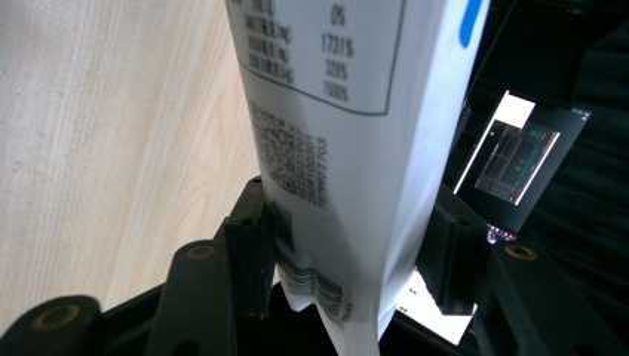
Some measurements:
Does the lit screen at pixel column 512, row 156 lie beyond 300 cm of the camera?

nope

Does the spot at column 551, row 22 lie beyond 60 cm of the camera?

yep

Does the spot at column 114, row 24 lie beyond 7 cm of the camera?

yep

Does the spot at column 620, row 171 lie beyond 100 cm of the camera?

yep

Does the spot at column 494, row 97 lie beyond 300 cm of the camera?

nope

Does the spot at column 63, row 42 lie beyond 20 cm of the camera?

nope

